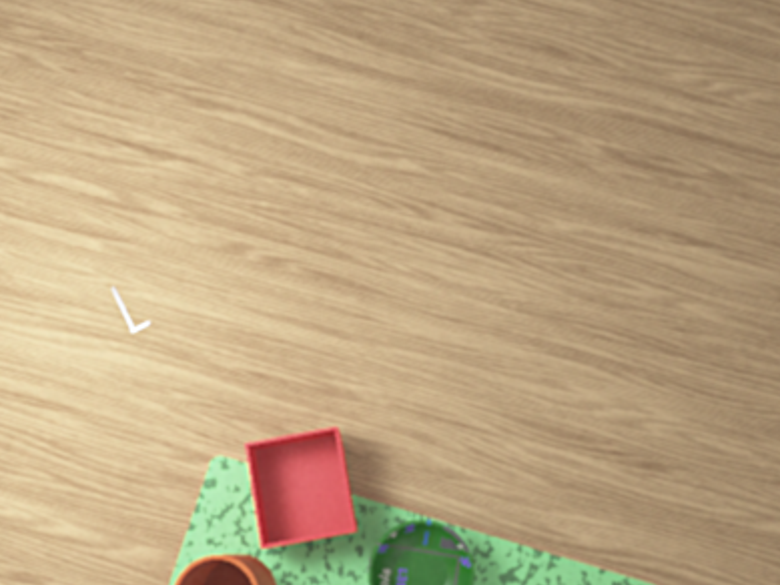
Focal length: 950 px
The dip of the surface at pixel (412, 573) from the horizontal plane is 0 degrees.
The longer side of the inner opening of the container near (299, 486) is 3.4 inches.
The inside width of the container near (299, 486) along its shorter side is 3.0 inches.
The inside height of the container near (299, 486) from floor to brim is 1.6 inches.
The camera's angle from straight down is 15 degrees.
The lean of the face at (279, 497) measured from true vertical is 90 degrees.
